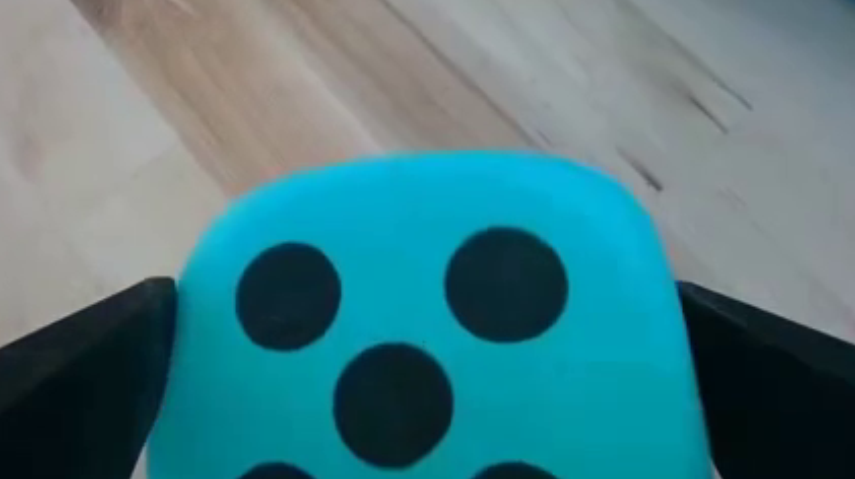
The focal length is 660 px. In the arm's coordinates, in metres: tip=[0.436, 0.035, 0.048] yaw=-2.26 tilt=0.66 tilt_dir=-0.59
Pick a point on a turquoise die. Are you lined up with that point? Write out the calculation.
Turquoise die: pixel (431, 356)
Going straight down, the gripper lands at: (421, 305)
Offset right in the image ≈ 0.002 m
Offset up in the image ≈ -0.009 m
Image right, in the arm's axes = (cos(yaw), sin(yaw)) = (cos(-2.26), sin(-2.26)) = (-0.636, -0.772)
Image up, in the arm's axes = (-sin(yaw), cos(yaw)) = (0.772, -0.636)
Move = offset right · image right + offset up · image up = 0.002 · (-0.636, -0.772) + (-0.009) · (0.772, -0.636) = (-0.008, 0.004) m
Goal = tip + move = (0.436, 0.035) + (-0.008, 0.004) = (0.428, 0.039) m
Length of the move = √((-0.008)² + 0.004²) = 0.009 m
Lined up (within 0.02 m)? 0.009 < 0.02, so yes
